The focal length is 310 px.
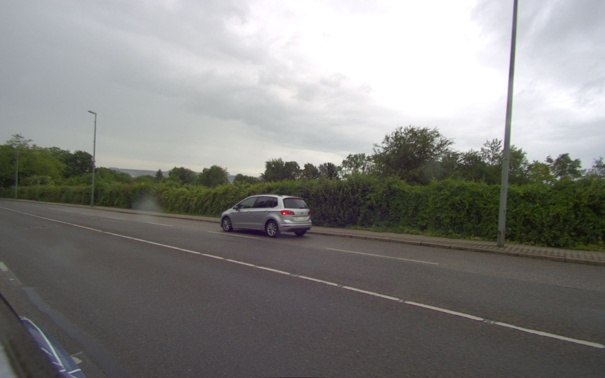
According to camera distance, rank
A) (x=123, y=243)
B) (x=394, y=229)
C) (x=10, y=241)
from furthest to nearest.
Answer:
1. (x=394, y=229)
2. (x=10, y=241)
3. (x=123, y=243)

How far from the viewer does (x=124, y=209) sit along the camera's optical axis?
32075 mm

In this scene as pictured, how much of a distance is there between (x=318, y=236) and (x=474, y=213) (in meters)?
5.82

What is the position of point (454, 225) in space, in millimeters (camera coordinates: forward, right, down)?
(11915, 5927, 1389)

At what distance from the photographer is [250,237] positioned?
37.8 feet

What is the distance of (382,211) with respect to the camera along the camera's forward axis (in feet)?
46.6

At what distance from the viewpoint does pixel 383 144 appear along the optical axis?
1824 cm

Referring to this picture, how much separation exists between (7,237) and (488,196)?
56.2ft

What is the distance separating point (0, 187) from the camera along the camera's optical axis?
251 ft

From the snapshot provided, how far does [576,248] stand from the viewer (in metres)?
9.34

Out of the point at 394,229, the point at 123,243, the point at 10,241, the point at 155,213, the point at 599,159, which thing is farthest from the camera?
the point at 599,159

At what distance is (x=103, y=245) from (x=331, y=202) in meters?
9.96

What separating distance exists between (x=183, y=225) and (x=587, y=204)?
53.6 ft

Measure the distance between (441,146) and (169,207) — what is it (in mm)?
20936

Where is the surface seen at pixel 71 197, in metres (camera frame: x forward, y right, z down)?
(43.48, -31.34, 1.30)

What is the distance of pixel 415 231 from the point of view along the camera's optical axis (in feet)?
41.8

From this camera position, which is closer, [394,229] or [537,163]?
[394,229]

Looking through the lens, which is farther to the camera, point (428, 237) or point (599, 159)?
point (599, 159)

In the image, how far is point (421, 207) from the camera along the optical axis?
12.9 m

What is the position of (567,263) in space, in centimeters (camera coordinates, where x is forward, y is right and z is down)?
(787, 677, 183)

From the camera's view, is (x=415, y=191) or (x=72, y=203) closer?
(x=415, y=191)

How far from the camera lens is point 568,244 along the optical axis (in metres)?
9.48

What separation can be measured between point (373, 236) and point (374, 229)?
1.31 m
